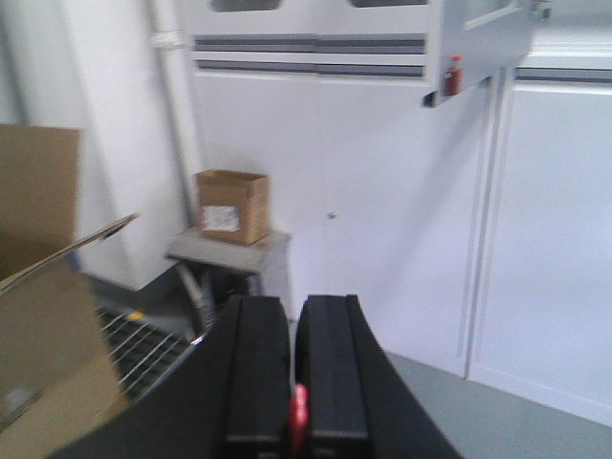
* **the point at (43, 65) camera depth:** 137.9 cm
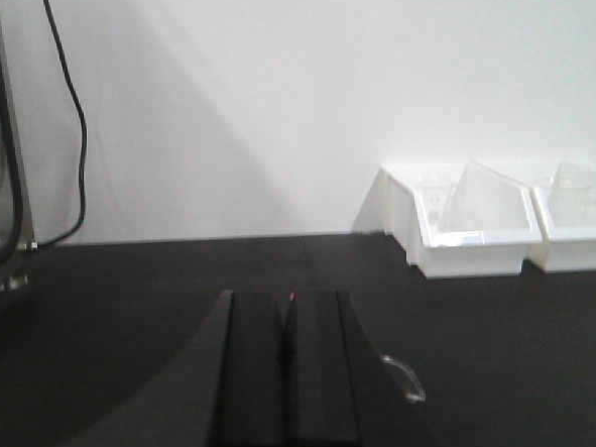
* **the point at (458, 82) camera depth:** 82.0 cm
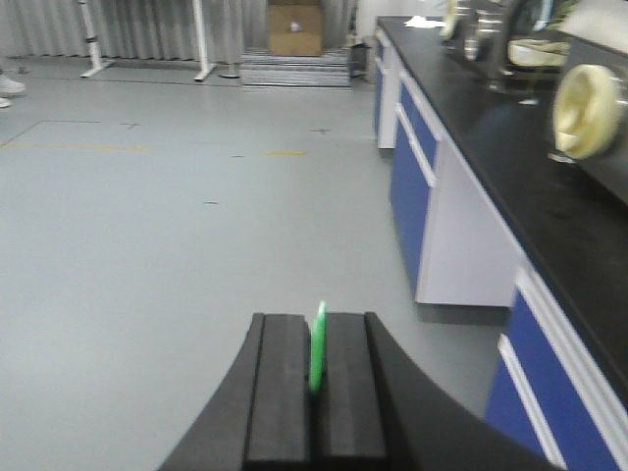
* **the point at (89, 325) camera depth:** 161.2 cm
